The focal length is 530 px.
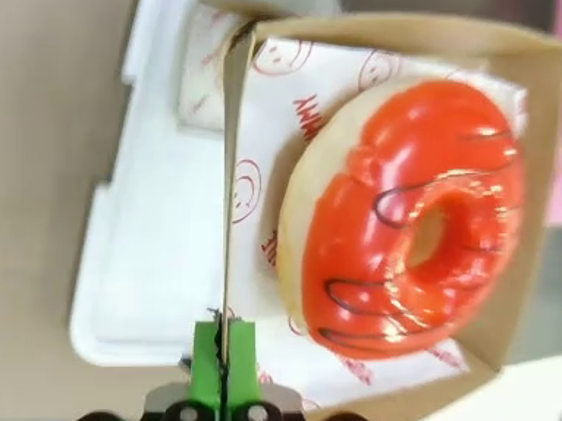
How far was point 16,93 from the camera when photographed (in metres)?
0.417

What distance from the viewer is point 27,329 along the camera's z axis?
18.83 inches

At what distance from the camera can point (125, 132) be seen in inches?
18.32

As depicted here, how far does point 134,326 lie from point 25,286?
0.124 metres

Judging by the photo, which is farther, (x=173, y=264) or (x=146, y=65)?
(x=173, y=264)

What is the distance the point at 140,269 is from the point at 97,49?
0.728ft

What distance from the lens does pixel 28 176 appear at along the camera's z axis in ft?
1.452

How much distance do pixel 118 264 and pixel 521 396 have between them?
3.763 ft

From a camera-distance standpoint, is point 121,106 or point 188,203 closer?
point 121,106

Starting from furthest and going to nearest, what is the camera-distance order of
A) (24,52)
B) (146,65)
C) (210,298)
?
(210,298) → (146,65) → (24,52)

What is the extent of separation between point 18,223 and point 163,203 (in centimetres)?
14.4

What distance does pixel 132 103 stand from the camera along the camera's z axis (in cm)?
45.9

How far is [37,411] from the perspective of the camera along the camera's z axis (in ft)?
1.663

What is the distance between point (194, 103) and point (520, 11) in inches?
12.62

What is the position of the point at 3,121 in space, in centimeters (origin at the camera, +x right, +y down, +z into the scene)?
(-24.1, -8.0, 41.7)

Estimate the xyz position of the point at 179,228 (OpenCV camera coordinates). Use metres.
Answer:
(-0.103, 0.018, 0.535)

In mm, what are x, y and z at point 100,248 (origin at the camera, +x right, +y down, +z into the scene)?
(-168, 36, 477)

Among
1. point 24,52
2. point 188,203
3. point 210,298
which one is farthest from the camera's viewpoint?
point 210,298

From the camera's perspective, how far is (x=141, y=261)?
0.521m

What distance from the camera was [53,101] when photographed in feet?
1.436

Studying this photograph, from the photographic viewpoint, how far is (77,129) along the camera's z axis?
1.498 feet

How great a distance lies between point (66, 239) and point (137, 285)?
0.088 metres

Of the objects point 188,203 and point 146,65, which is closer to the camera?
point 146,65
